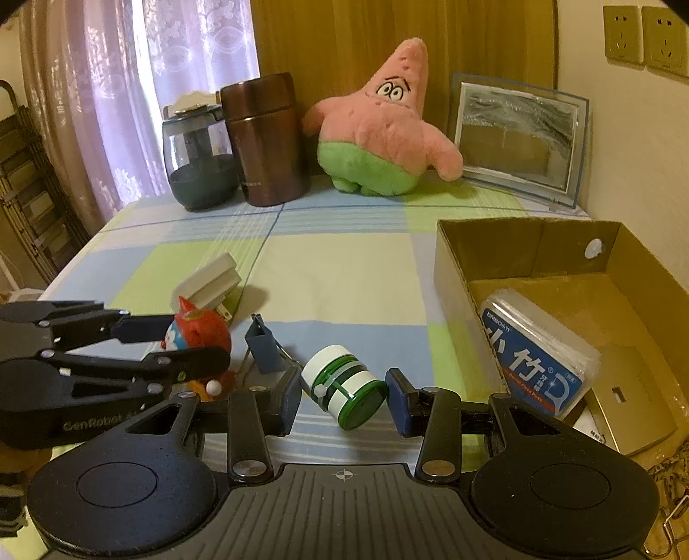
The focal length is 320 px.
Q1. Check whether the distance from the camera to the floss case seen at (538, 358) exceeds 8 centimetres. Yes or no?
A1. Yes.

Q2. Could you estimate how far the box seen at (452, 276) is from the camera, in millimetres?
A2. 206

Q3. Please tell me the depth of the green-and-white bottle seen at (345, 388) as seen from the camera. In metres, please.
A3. 0.125

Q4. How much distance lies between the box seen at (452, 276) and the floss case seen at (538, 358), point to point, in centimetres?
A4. 7.9

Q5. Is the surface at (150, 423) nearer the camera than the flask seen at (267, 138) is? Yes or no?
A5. Yes.

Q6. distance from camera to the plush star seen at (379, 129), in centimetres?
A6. 35.8

